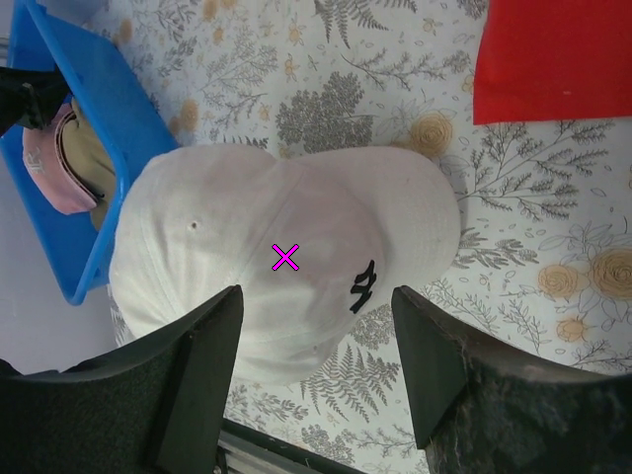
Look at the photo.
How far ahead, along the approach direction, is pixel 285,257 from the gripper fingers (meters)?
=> Roughly 0.053 m.
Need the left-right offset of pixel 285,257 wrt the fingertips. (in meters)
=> 0.019 m left.
